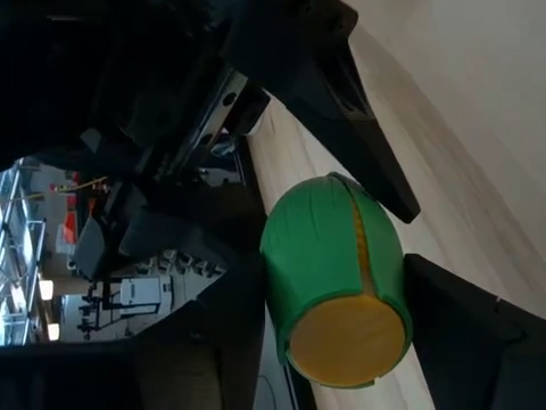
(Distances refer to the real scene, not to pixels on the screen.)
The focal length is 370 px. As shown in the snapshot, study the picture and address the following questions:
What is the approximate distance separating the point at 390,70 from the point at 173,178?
206mm

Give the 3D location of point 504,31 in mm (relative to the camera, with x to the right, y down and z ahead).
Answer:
(129, -97, 194)

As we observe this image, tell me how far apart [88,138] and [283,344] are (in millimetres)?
104

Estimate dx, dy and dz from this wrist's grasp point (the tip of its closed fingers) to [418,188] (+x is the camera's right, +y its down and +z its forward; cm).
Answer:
(8.2, -3.2, 14.2)

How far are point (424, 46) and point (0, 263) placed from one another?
4559 millimetres

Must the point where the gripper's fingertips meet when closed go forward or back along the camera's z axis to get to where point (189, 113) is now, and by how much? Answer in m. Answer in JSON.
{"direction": "forward", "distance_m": 0.030}

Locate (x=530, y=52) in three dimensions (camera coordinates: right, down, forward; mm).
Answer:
(134, -79, 180)

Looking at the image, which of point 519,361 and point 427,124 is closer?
point 519,361

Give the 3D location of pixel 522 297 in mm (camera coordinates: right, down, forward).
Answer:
(129, 48, 178)

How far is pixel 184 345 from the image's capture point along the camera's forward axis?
0.057m

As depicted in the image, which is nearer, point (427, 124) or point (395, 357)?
point (395, 357)

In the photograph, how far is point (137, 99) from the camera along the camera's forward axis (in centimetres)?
13.3

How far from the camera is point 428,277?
8.3 centimetres

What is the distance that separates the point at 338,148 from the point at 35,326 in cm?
410.5

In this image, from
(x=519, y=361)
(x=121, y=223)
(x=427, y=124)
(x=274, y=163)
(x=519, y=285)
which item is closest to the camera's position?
(x=519, y=361)

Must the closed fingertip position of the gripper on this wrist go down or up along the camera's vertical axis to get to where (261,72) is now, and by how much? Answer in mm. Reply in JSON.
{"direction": "up", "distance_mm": 59}

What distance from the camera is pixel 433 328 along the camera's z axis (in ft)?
0.264

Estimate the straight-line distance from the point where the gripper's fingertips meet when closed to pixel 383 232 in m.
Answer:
0.021

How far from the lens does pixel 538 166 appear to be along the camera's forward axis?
174 millimetres

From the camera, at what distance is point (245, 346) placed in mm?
75

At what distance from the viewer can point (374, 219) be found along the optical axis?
0.097m

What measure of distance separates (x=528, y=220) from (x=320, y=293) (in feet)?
0.514

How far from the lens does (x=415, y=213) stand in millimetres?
111

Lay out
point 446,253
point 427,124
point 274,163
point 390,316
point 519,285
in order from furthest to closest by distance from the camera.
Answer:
point 274,163, point 427,124, point 446,253, point 519,285, point 390,316

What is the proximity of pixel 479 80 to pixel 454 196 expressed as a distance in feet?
0.231

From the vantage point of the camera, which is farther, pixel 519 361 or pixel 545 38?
pixel 545 38

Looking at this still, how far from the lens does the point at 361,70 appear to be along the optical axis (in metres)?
0.318
